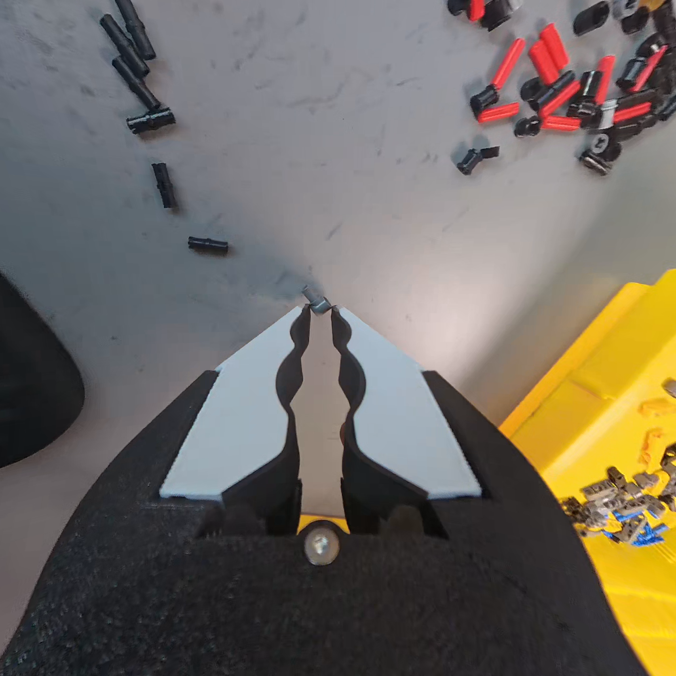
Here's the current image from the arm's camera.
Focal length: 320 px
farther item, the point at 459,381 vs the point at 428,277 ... point at 459,381
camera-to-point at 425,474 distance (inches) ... 2.7
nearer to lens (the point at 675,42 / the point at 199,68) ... point at 199,68
